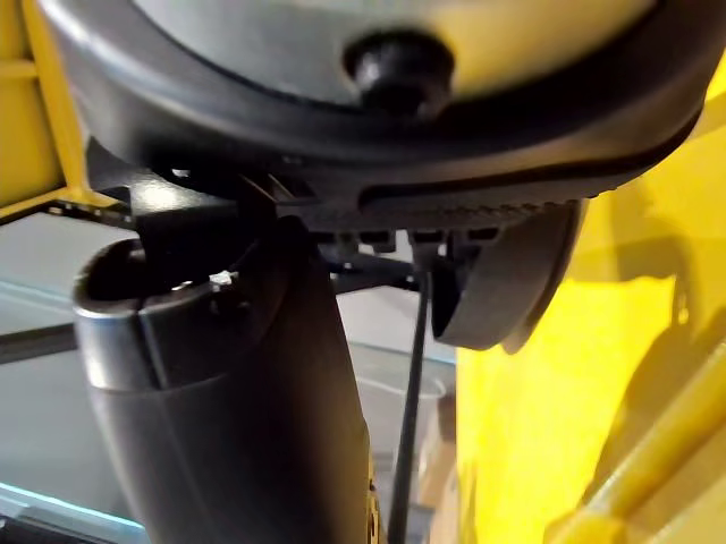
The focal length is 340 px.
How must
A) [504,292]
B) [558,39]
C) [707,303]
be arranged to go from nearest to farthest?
[558,39] < [707,303] < [504,292]

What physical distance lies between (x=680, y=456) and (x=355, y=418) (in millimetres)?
84

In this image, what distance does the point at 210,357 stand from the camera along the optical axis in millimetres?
49

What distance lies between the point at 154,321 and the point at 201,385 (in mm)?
11

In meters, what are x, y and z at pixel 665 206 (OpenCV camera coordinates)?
(0.094, -0.022, 0.109)

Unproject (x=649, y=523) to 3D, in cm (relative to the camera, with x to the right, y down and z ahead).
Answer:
(7.7, 6.8, 9.2)

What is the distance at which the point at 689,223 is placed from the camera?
0.099 metres

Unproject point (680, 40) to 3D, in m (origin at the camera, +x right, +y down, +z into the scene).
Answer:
(0.044, -0.034, 0.048)

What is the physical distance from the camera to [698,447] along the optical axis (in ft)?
0.274

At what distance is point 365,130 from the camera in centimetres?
5.4

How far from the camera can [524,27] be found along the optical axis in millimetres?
45

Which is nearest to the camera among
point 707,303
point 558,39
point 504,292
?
point 558,39

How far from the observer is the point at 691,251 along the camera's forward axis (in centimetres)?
9.6

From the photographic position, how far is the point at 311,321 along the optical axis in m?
0.065

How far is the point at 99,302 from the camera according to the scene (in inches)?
2.03

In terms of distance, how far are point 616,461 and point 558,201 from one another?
9.0 cm

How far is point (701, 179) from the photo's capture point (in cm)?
9.7

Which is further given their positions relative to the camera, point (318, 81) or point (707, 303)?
point (707, 303)

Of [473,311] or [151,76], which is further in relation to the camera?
[473,311]

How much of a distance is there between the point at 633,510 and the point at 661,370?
0.137ft

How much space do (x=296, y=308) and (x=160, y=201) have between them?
0.032 m

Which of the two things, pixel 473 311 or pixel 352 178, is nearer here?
pixel 352 178

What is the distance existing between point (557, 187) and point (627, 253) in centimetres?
8.3
